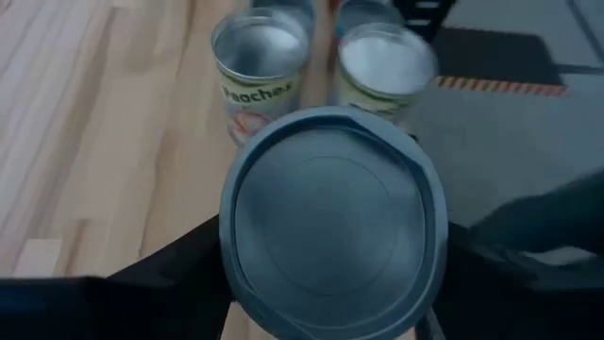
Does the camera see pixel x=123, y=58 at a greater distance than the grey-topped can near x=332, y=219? Yes.
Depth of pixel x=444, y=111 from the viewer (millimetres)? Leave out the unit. 1563
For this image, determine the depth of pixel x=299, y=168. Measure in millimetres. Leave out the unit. 97
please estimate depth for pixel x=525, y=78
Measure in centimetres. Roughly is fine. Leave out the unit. 171
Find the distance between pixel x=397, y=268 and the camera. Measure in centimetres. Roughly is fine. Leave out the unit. 9
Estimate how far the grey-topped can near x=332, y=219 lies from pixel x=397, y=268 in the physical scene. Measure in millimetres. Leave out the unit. 25
